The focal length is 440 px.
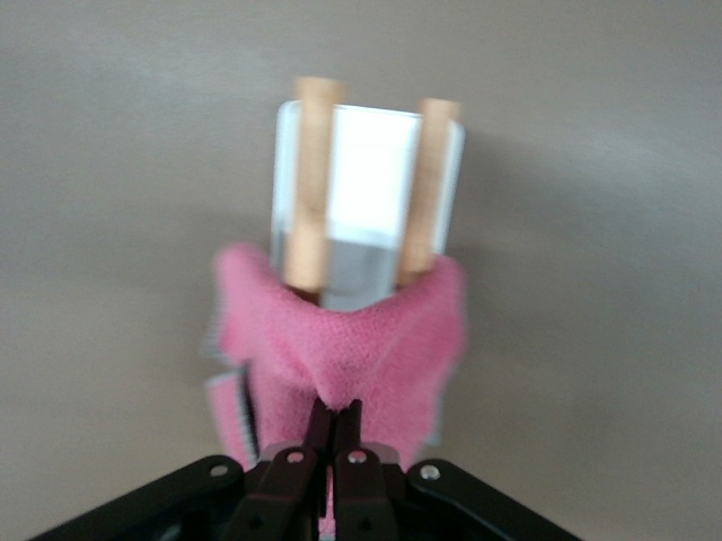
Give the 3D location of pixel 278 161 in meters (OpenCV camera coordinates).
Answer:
(-0.053, -0.070, 0.269)

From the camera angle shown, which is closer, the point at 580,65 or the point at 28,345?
the point at 580,65

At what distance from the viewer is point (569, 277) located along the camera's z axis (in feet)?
0.955

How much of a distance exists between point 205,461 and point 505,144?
237 millimetres

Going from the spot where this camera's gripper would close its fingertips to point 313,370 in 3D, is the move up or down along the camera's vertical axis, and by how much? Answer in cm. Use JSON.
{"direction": "up", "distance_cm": 2.9}

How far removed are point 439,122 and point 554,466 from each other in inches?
11.58

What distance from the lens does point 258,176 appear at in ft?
0.895

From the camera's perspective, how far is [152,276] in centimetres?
29.3

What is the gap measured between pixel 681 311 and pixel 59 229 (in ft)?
1.385

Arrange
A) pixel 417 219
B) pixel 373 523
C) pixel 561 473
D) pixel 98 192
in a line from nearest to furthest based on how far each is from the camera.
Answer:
pixel 373 523, pixel 417 219, pixel 98 192, pixel 561 473

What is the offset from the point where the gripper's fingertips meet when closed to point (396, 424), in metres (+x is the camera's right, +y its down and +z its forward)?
(0.023, -0.001, 0.014)

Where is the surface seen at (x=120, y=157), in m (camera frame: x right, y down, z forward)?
(-0.152, -0.074, 0.270)

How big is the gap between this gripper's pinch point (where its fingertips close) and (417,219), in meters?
0.092

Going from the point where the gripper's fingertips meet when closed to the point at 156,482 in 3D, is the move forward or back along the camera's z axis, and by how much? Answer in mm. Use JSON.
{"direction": "back", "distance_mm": 58}

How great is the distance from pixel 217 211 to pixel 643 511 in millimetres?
401

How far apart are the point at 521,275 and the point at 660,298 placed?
0.322 ft

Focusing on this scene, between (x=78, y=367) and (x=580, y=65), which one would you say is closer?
(x=580, y=65)

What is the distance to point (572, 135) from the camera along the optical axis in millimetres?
264

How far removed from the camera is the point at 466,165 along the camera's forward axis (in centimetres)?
26.9

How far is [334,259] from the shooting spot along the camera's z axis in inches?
10.62

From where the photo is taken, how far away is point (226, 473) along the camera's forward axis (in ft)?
0.358

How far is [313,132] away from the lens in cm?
14.1

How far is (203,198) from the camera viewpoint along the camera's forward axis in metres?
0.277

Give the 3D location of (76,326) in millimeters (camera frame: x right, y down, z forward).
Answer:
(-203, 36, 305)

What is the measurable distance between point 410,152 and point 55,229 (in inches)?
9.24

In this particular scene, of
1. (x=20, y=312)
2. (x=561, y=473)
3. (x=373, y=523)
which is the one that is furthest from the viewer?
(x=561, y=473)

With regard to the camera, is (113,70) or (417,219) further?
(113,70)
